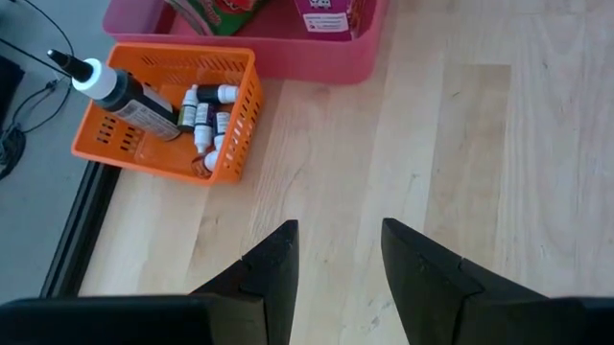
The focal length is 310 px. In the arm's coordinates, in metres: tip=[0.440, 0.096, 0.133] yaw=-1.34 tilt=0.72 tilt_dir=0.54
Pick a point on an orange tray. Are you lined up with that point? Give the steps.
Orange tray: at (235, 126)
Where the gripper would land if lowered straight down: (369, 256)
Gap right in the image ≈ -0.093 m
Gap up in the image ≈ 0.098 m
Image right, in the arm's axes = (cos(yaw), sin(yaw)) = (cos(-1.34), sin(-1.34)) = (0.229, -0.973)
Image up, in the arm's axes = (-sin(yaw), cos(yaw)) = (0.973, 0.229)
Move = gap right · image right + gap up · image up = -0.093 · (0.229, -0.973) + 0.098 · (0.973, 0.229) = (0.074, 0.113) m
Target = tip + move = (0.440, 0.096) + (0.074, 0.113) = (0.514, 0.209) m
Distance to move = √(0.074² + 0.113²) = 0.135 m
Lined up (within 0.02 m)? 0.135 ≥ 0.02, so no
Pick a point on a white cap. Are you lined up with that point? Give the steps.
White cap: at (97, 80)
Where the gripper would land if lowered straight down: (369, 256)
Gap right in the image ≈ -0.179 m
Gap up in the image ≈ 0.120 m
Image right, in the arm's axes = (cos(yaw), sin(yaw)) = (cos(-1.34), sin(-1.34)) = (0.229, -0.973)
Image up, in the arm's axes = (-sin(yaw), cos(yaw)) = (0.973, 0.229)
Move = gap right · image right + gap up · image up = -0.179 · (0.229, -0.973) + 0.120 · (0.973, 0.229) = (0.076, 0.202) m
Target = tip + move = (0.440, 0.096) + (0.076, 0.202) = (0.516, 0.298) m
Distance to move = √(0.076² + 0.202²) = 0.216 m
Lined up (within 0.02 m)? 0.216 ≥ 0.02, so no
